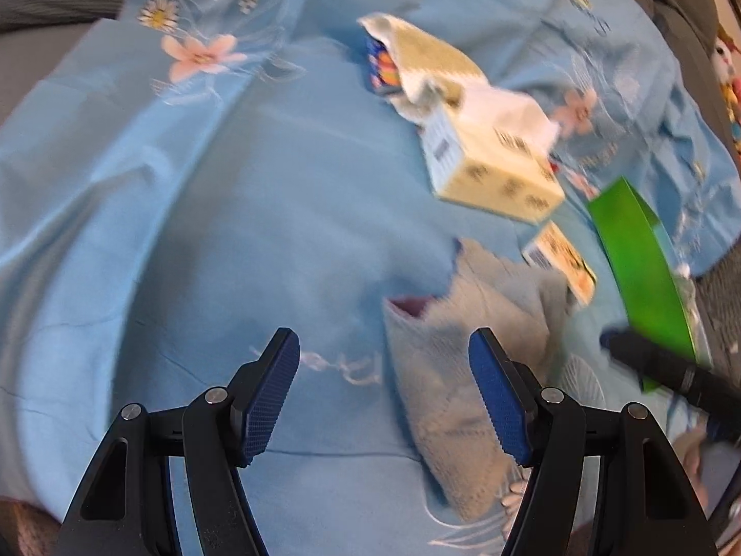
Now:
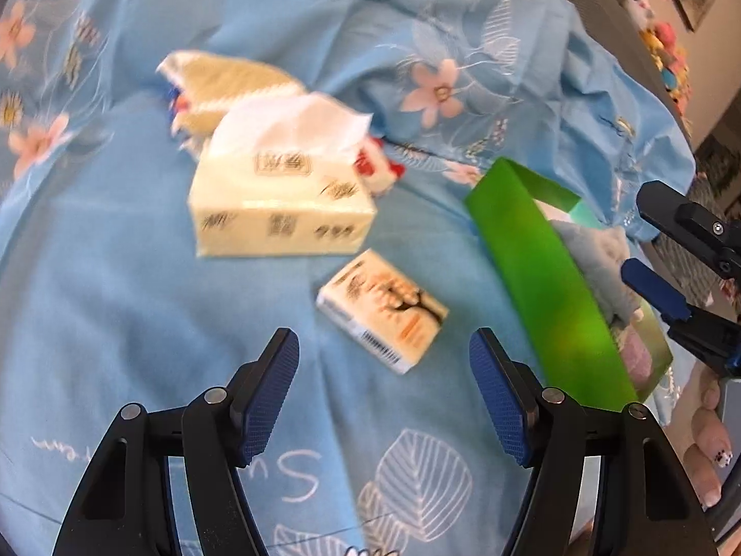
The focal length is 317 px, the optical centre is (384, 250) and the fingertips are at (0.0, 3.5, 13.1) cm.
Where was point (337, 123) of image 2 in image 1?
[540, 123]
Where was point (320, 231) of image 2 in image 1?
[529, 201]
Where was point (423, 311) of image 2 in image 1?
[586, 273]
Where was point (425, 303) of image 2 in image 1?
[586, 267]
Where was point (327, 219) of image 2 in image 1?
[539, 193]
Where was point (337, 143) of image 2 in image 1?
[538, 138]
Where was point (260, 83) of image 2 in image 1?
[461, 68]
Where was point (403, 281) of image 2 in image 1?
[574, 249]
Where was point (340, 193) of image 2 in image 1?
[548, 177]
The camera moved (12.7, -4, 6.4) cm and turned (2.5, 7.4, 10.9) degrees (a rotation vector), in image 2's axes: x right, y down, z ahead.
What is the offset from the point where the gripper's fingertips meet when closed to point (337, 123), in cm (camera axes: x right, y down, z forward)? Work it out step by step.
Match in image 1: (540, 123)
Lens distortion: too large to triangulate
Depth ≈ 22.2 cm
Right of the camera ≈ -3.6 cm
Down from the camera ≈ -9.5 cm
Offset = (right, down, depth) - fingertips = (-3.6, -9.5, 22.2) - (0.0, 3.5, 13.1) = (-3.6, -13.0, 9.1) cm
Between the fingers? no
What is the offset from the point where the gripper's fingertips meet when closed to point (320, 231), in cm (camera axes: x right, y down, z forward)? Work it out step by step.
Match in image 1: (529, 201)
Lens distortion: too large to triangulate
Depth ≈ 20.7 cm
Right of the camera = (x - centre x) × depth / focal length = (320 - 384) × 20.7 / 317 = -4.2 cm
Down from the camera = (y - centre y) × depth / focal length = (231 - 250) × 20.7 / 317 = -1.2 cm
Offset = (right, down, depth) - fingertips = (-4.2, -1.2, 20.7) - (0.0, 3.5, 13.1) = (-4.2, -4.7, 7.6) cm
Between the fingers? no
